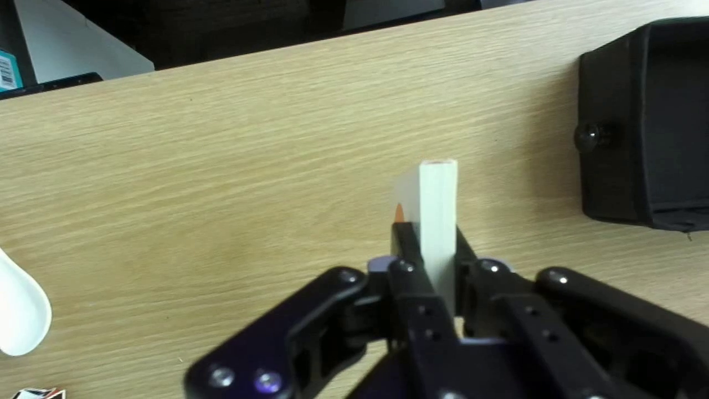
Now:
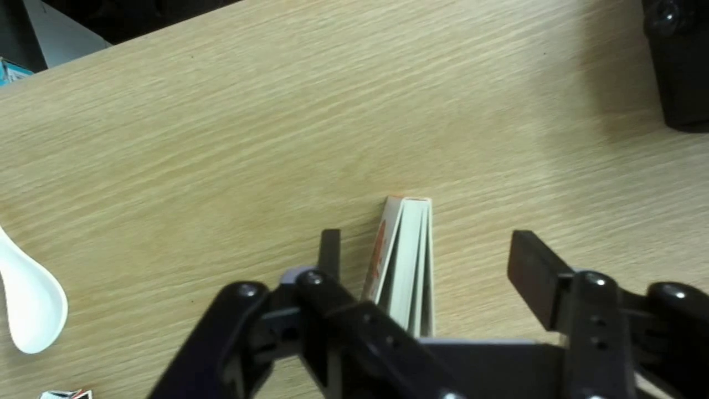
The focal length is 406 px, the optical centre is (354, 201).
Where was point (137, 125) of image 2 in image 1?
[132, 155]
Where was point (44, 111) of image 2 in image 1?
[43, 130]
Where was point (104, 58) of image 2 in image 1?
[106, 89]
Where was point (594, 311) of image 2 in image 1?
on the gripper
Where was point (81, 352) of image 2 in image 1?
[57, 353]
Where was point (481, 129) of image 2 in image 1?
hidden
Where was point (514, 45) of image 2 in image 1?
[473, 129]
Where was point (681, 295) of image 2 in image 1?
on the gripper
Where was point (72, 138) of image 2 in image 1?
[68, 159]
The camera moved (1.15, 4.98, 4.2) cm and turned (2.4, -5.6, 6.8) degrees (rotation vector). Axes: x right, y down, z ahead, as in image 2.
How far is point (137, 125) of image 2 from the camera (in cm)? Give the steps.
Same point in image 1: (132, 155)
Lens distortion: small
Corrected for the turn = (132, 155) rotated by (-2.4, 5.6, -6.8) degrees = (179, 197)
Parallax in y = 197 - 125 = 72 px
Pixels from centre = 197 - 201 = -4 px
Depth = (focal length · move down - pixels from centre · move ahead) / parallax = (406 · 4.98 - (-4) · 4.2) / 72 = (2021.88 - (-16.8)) / 72 = 2038.68 / 72 = 28.3 cm
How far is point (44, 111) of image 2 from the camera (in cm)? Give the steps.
Same point in image 1: (43, 130)
Lens distortion: small
Corrected for the turn = (43, 130) rotated by (-2.4, 5.6, -6.8) degrees = (98, 184)
Parallax in y = 184 - 111 = 73 px
Pixels from centre = 184 - 201 = -17 px
Depth = (focal length · move down - pixels from centre · move ahead) / parallax = (406 · 4.98 - (-17) · 4.2) / 73 = (2021.88 - (-71.4)) / 73 = 2093.28 / 73 = 28.7 cm
